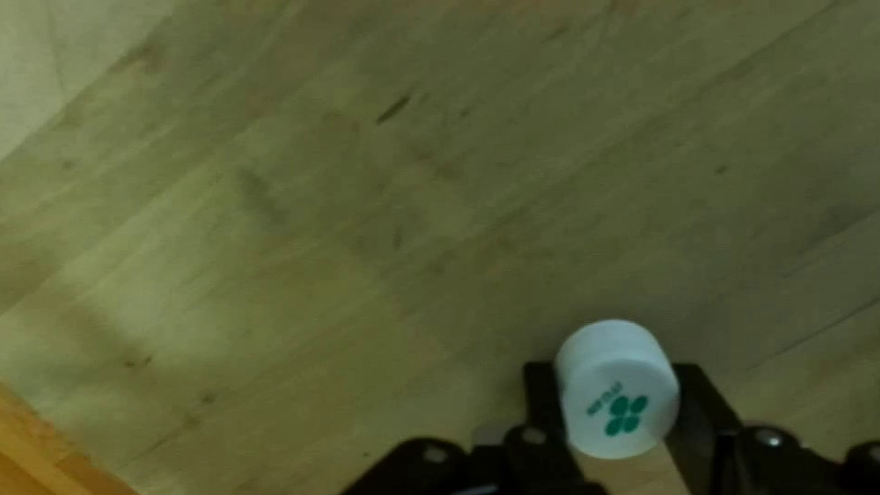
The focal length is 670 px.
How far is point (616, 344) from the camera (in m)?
0.152
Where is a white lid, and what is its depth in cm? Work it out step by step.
Pixel: (617, 380)
Edge pixels: (605, 320), (632, 455)
Size in the image = sqrt((632 - 605)^2 + (455 - 320)^2) = 138 px
Physical size ≈ 3.3 cm
Depth = focal length * physical size / size in the image = 670 * 3.3 / 138 = 16.0 cm
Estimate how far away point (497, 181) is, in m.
0.147
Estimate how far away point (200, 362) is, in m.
0.166
